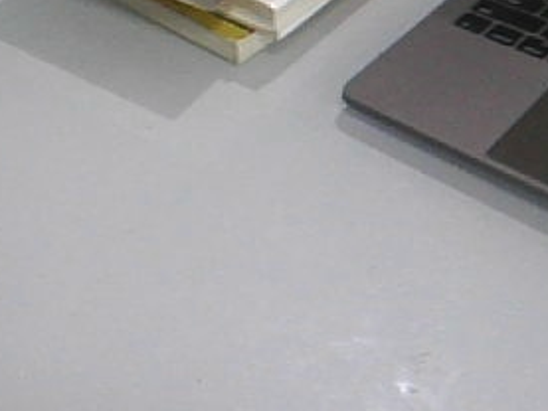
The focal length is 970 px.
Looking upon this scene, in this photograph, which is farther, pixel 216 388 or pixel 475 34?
pixel 475 34

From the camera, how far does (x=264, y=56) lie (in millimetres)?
553

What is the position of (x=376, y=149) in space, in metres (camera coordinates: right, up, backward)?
(0.052, 0.028, -0.500)

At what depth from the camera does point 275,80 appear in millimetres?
538

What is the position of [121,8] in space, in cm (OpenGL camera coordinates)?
(-9.1, 11.7, -58.0)

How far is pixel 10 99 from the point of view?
20.24 inches

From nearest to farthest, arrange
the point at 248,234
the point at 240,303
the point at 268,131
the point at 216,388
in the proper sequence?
the point at 216,388, the point at 240,303, the point at 248,234, the point at 268,131

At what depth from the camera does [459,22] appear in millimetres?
567

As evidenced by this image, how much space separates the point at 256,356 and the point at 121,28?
247mm

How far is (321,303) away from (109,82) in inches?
7.37

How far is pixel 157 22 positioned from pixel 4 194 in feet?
0.526

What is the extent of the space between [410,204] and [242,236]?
0.084 meters

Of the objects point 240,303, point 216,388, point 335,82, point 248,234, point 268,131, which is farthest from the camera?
point 335,82

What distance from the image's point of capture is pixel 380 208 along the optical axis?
18.51 inches

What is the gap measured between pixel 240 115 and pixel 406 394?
18.6cm

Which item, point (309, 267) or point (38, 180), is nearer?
point (309, 267)

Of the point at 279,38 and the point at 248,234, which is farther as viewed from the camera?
the point at 279,38

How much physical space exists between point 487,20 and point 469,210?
14.7cm

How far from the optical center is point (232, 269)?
0.437m

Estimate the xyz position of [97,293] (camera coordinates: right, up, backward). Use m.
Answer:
(-0.077, -0.039, -0.421)

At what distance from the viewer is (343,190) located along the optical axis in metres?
0.478

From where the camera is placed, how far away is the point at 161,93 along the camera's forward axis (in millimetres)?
525

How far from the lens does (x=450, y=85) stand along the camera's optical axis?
1.722ft
